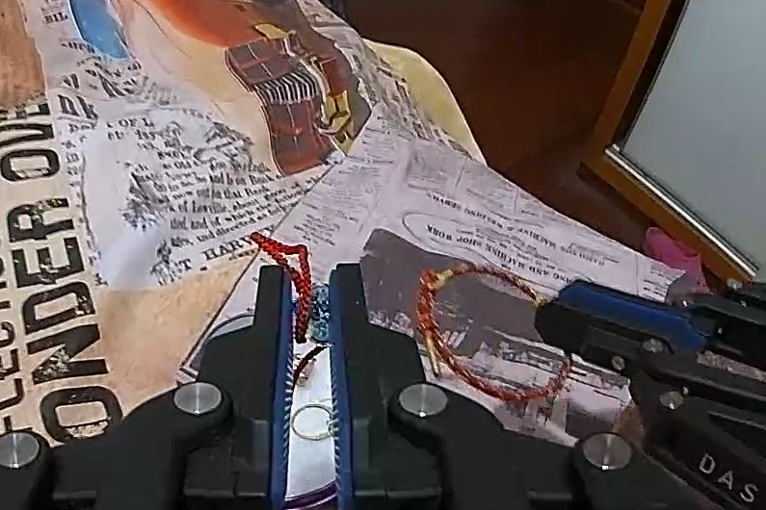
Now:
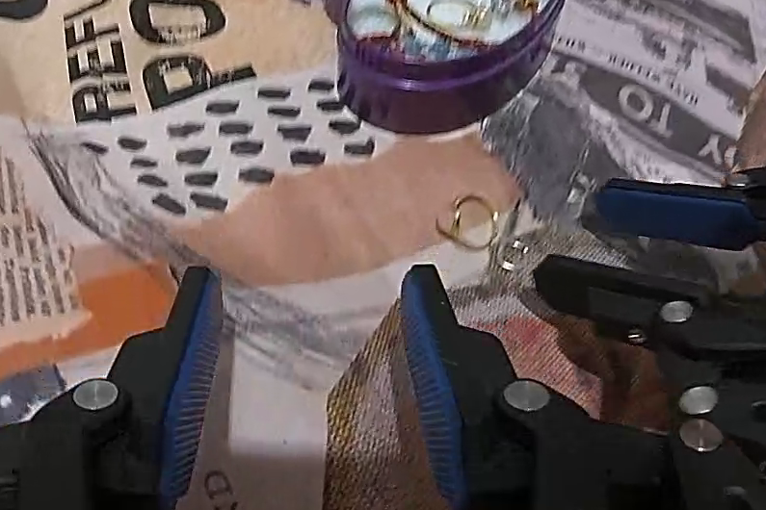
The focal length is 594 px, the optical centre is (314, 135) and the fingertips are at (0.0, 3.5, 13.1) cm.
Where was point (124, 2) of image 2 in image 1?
[35, 402]
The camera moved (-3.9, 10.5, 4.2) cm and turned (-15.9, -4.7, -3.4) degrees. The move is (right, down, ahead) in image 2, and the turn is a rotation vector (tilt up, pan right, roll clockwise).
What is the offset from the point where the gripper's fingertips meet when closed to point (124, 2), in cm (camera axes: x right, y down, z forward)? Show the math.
Match in image 1: (35, 402)
Lens distortion: too large to triangulate
Depth by eye ≈ 23.6 cm
Right of the camera ≈ -8.0 cm
Down from the camera ≈ -5.6 cm
From the fingertips = (right, down, depth) - fingertips = (-8.0, -5.6, 23.6) - (0.0, 3.5, 13.1) = (-8.0, -9.1, 10.5) cm
If I closed now, would that point be between the fingertips? no
